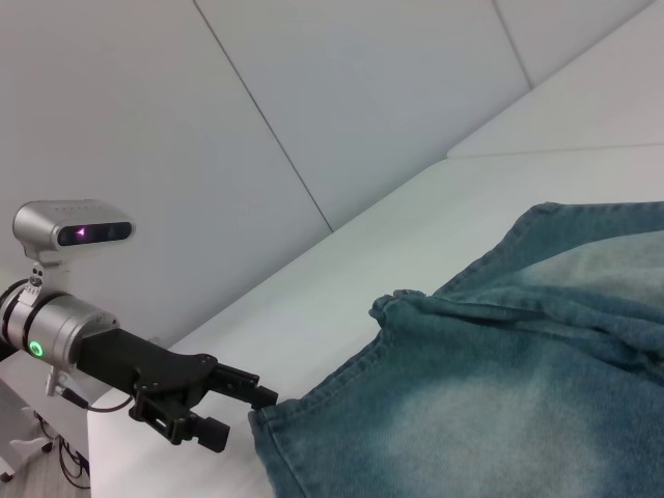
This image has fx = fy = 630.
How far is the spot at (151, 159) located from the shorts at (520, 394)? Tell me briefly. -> About 23.6 inches, straight-line.
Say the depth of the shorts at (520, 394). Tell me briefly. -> About 14.2 inches from the camera.
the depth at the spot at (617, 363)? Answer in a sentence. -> It's roughly 13.0 inches from the lens.
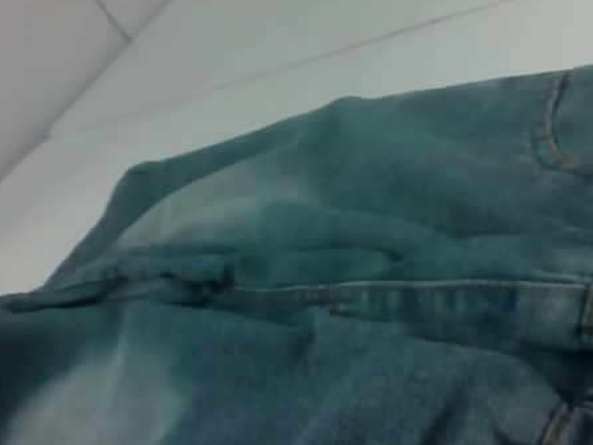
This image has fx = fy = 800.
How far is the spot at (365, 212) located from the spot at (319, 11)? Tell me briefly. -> About 15.1 inches, straight-line.
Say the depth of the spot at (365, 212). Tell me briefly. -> About 15.8 inches from the camera.
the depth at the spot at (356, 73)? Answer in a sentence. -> It's roughly 22.8 inches from the lens.
